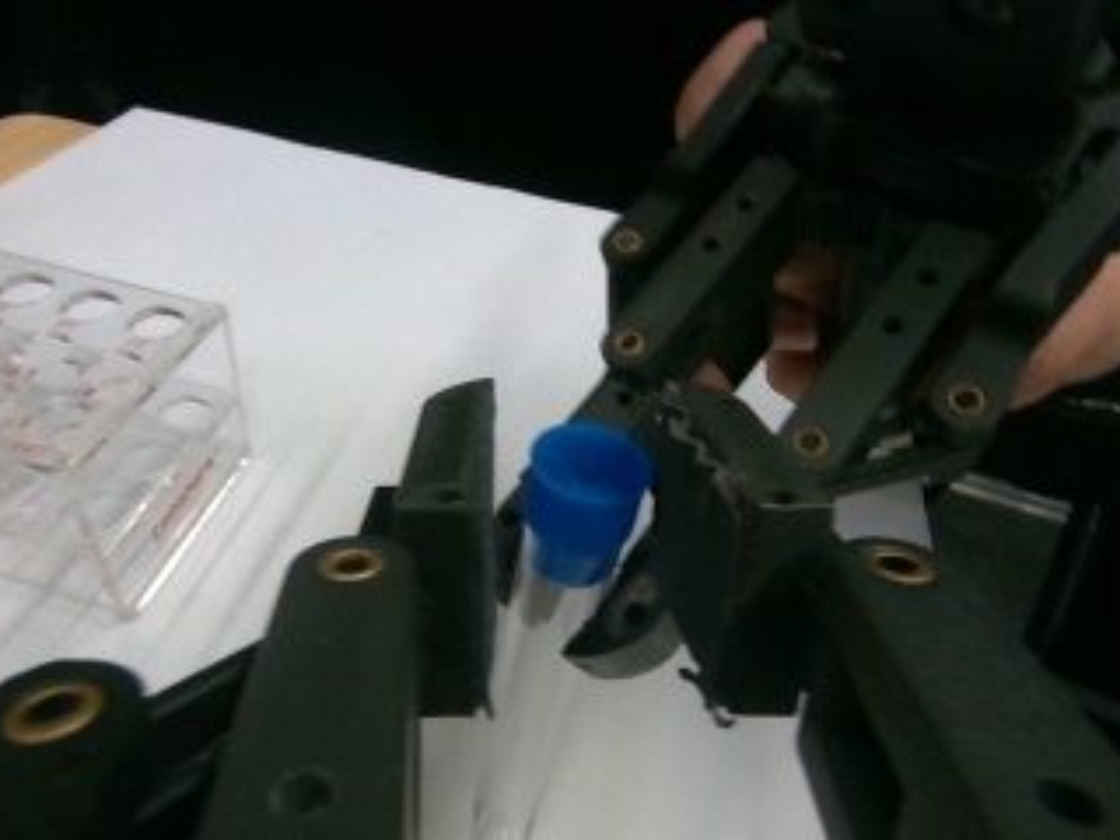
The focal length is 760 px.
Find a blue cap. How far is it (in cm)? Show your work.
Pixel: (579, 502)
Opposite edges: (553, 583), (606, 424)
Span in the image = sqrt((606 - 553)**2 + (583 - 424)**2) = 168 px
True span ~ 2.4 cm
Depth = focal length * true span / span in the image = 760 * 2.4 / 168 = 10.9 cm
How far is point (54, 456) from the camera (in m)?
0.196
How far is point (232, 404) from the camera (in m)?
0.272
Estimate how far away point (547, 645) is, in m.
0.118
